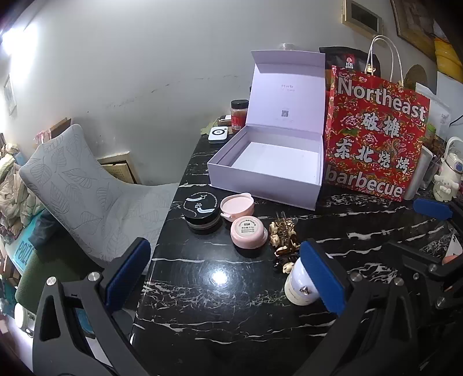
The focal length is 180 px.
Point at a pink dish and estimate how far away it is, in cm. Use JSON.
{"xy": [236, 205], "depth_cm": 30.7}
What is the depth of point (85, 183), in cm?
61.4
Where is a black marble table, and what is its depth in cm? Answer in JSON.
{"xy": [220, 304], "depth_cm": 19.7}
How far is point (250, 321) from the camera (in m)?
0.173
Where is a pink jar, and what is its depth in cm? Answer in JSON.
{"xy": [248, 231], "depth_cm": 24.7}
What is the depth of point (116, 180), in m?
0.809
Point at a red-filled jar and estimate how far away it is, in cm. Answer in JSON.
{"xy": [239, 114], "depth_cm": 53.6}
